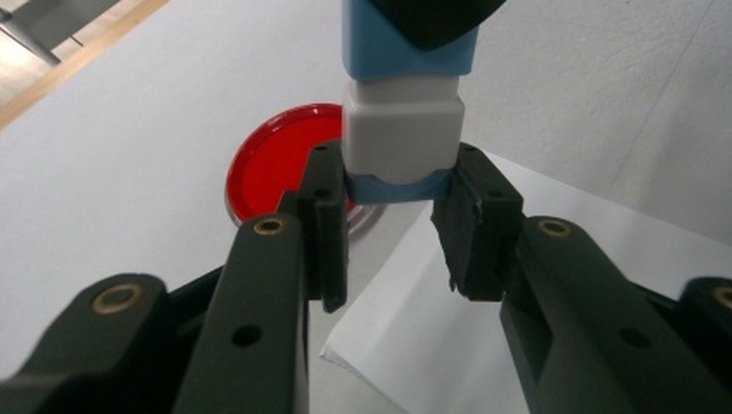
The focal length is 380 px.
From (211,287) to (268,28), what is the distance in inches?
9.97

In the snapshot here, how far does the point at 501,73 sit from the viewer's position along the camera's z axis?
19.5cm

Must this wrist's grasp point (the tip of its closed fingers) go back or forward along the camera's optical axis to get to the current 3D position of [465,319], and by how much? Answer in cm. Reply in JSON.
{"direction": "forward", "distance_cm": 2.8}

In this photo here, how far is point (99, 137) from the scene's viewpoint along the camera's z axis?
25.6cm

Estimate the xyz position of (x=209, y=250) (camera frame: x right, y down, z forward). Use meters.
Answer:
(-0.076, 0.021, 0.181)

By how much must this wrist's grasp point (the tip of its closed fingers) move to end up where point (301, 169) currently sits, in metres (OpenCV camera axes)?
(-0.035, -0.013, 0.068)

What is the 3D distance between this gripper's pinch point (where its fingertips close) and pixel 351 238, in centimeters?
6.2

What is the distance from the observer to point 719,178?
0.140 meters

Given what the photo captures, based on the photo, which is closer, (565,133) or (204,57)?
(565,133)

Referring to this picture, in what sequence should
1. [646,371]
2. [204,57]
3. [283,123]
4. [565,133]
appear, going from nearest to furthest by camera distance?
[646,371] < [565,133] < [283,123] < [204,57]

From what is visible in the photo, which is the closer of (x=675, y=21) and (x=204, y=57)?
(x=675, y=21)

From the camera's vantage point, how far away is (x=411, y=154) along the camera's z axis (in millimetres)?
95

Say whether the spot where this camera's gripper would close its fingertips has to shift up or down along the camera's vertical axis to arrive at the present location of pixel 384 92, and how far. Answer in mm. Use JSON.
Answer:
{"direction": "up", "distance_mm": 23}

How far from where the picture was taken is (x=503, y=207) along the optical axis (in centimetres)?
8.0

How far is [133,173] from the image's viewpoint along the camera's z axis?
226 mm

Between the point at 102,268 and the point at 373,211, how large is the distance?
14.4 cm

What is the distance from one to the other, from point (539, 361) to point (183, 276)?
159 mm

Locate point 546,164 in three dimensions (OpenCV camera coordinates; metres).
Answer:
(0.078, -0.018, 0.161)

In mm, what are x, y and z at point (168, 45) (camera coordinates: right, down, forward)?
(-160, -131, 300)

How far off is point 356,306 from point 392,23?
105 mm

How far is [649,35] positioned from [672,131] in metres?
0.064

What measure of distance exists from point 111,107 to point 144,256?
14.7 centimetres

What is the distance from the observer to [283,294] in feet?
0.198

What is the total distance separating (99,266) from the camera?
0.632 feet

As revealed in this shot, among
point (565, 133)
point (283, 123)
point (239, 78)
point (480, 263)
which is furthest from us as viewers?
point (239, 78)

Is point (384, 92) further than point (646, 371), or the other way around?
point (384, 92)

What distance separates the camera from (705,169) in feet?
0.469
